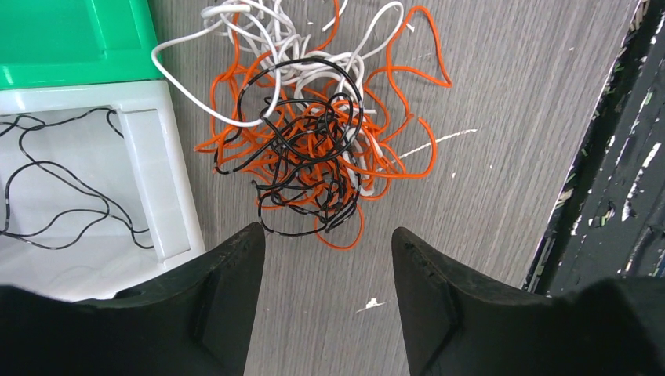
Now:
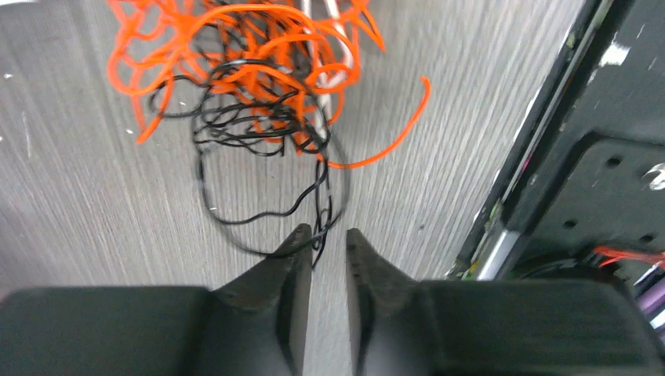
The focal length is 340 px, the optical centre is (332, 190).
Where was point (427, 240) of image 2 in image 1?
out of view
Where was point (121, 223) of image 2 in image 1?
out of view
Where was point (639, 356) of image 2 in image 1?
on the gripper
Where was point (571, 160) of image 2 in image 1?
moved
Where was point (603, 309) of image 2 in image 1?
on the gripper
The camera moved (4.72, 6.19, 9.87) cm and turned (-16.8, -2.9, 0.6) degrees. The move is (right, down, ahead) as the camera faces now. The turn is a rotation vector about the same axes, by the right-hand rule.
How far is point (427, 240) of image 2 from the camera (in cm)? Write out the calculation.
Same point in image 1: out of view, so can't triangulate
Estimated depth ≈ 22.0 cm
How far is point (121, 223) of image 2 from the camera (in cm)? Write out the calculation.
Same point in image 1: out of view, so can't triangulate
Estimated depth ≈ 25.9 cm
